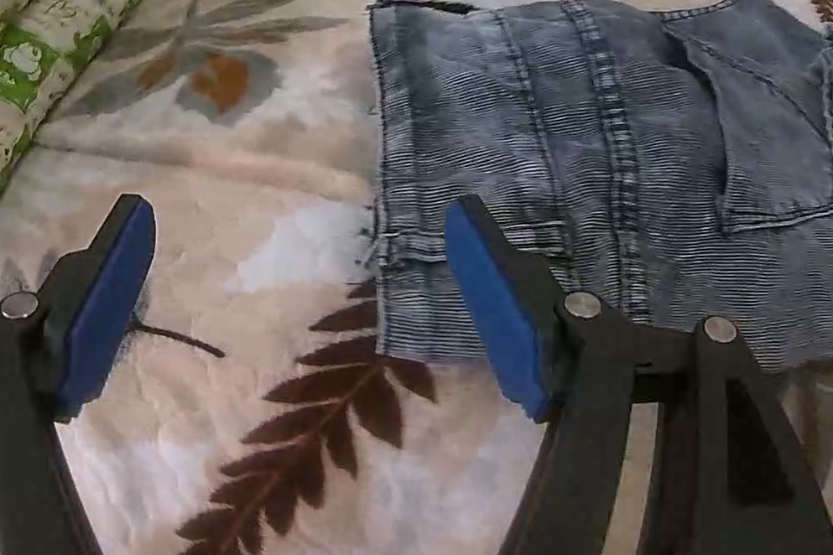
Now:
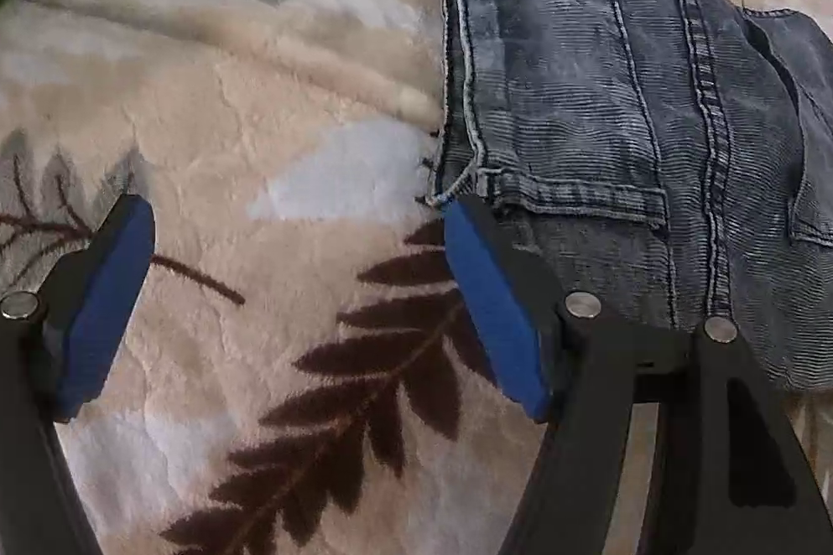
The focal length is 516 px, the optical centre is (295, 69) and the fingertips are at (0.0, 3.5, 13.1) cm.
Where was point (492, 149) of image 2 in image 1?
[397, 216]
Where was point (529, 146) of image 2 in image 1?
[435, 206]
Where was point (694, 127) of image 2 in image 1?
[597, 156]
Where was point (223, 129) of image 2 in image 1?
[199, 229]
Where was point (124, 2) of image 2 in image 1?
[116, 140]
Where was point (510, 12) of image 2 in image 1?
[421, 92]
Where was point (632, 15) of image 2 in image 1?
[536, 66]
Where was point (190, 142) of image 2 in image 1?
[175, 242]
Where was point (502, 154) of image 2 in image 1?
[405, 219]
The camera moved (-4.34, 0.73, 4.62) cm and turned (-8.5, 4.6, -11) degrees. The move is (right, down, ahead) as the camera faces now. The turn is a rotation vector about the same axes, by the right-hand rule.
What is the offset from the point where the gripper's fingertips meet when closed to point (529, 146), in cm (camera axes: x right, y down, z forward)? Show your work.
In image 1: (435, 206)
Lens distortion: too large to triangulate
Depth ≈ 14.2 cm
Right of the camera ≈ 7.0 cm
Down from the camera ≈ 2.3 cm
From the fingertips = (right, down, depth) - fingertips = (7.0, 2.3, 14.2) - (0.0, 3.5, 13.1) = (7.0, -1.2, 1.1) cm
Would the fingertips close on that exact spot? no
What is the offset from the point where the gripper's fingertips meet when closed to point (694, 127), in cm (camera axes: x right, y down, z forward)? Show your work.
In image 1: (597, 156)
Lens distortion: too large to triangulate
Depth ≈ 14.1 cm
Right of the camera ≈ 14.1 cm
Down from the camera ≈ 2.0 cm
From the fingertips = (right, down, depth) - fingertips = (14.1, 2.0, 14.1) - (0.0, 3.5, 13.1) = (14.1, -1.5, 1.0) cm
Would the fingertips close on that exact spot? no
